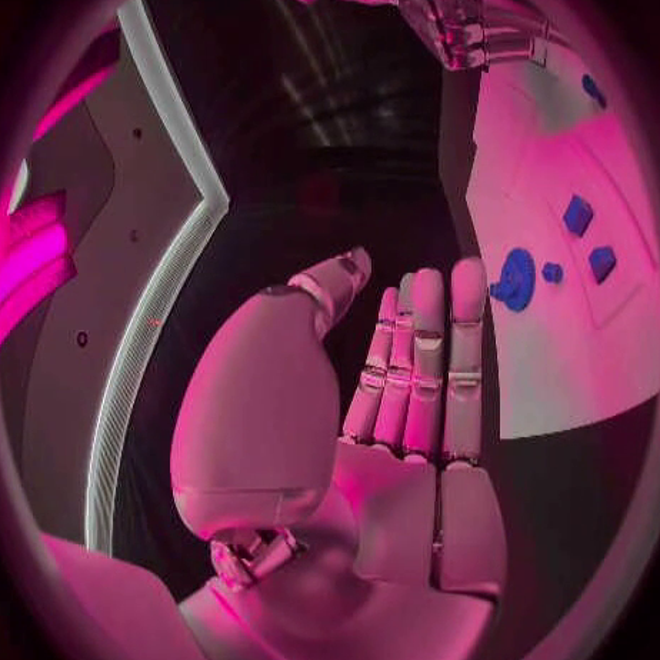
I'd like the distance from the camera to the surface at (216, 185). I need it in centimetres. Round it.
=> 145
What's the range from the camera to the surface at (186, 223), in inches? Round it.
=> 51
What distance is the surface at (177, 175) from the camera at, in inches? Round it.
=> 46
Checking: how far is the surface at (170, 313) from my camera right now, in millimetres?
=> 1215
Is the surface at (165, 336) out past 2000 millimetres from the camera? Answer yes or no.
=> No
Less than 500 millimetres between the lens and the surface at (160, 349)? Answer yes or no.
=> No
